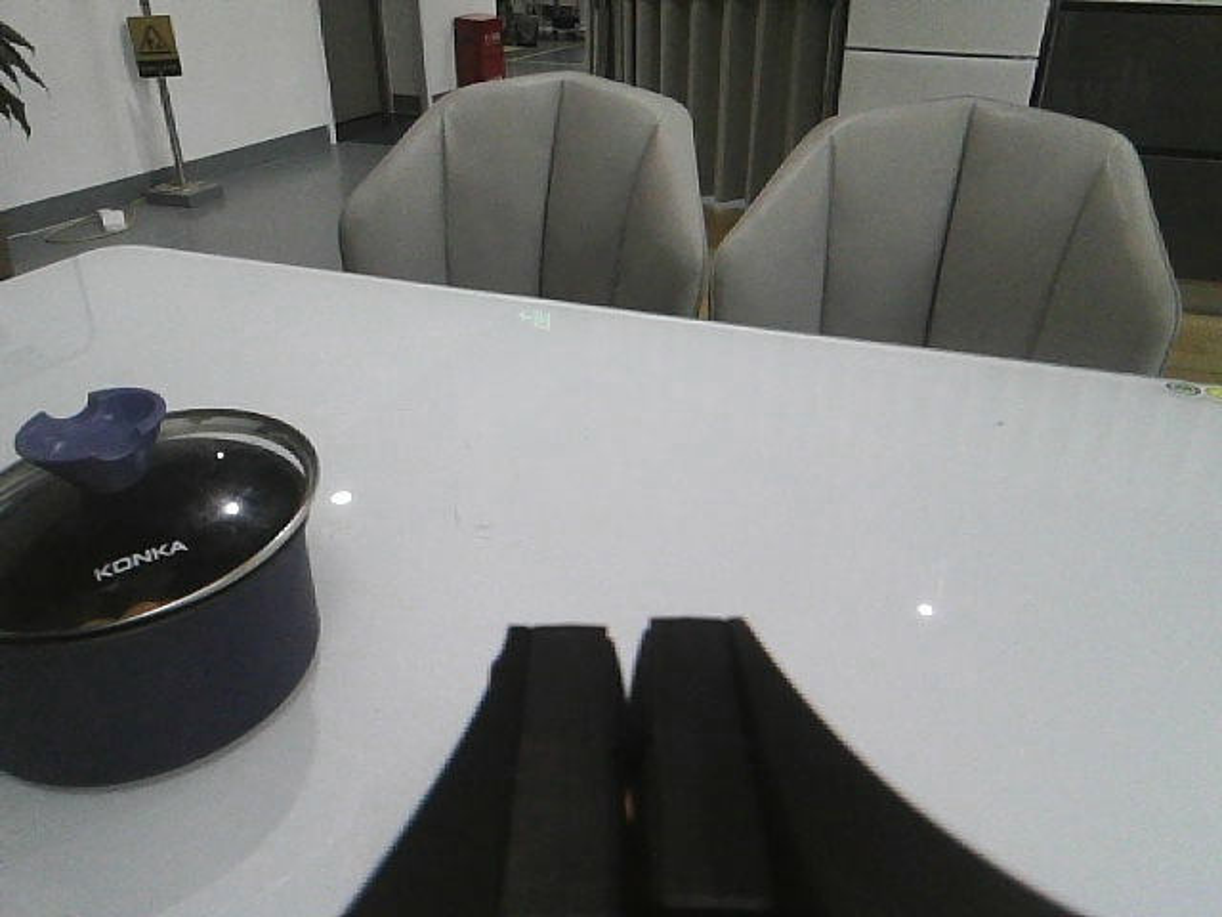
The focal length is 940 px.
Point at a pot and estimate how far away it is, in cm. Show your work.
Pixel: (159, 612)
Endpoints: (159, 396), (159, 772)
Span in pixels = 772 - 396 = 376 px
Physical span: about 16.4 cm
Depth = focal length * physical span / span in pixels = 940 * 16.4 / 376 = 41.0 cm
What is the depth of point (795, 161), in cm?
108.5
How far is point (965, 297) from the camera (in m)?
1.06
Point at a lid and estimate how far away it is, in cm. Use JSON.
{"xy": [134, 520], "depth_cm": 40.9}
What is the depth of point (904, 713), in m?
0.45
